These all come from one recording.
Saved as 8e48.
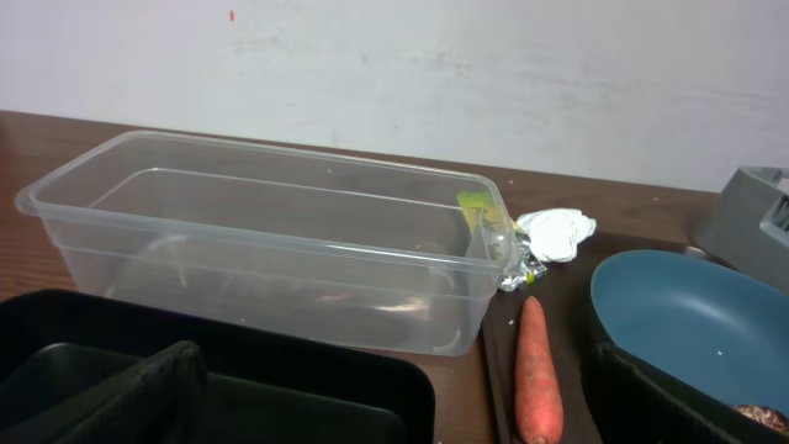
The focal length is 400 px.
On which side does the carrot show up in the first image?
Right

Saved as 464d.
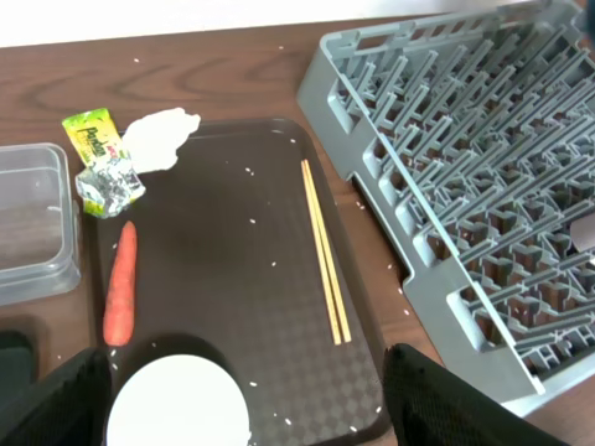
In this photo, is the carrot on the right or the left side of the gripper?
Left

